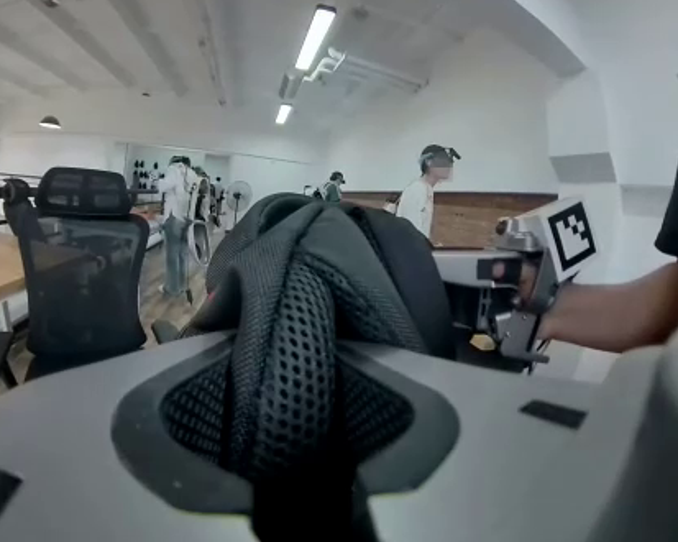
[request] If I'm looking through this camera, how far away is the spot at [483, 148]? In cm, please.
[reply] About 213.7 cm
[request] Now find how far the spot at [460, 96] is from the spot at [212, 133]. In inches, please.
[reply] About 222.0 in
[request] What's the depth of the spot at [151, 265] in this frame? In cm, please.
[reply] About 282.1 cm
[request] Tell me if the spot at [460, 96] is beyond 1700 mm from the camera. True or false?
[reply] True
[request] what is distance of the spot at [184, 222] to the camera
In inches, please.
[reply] About 77.9 in
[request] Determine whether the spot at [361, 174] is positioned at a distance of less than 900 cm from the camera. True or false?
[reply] True
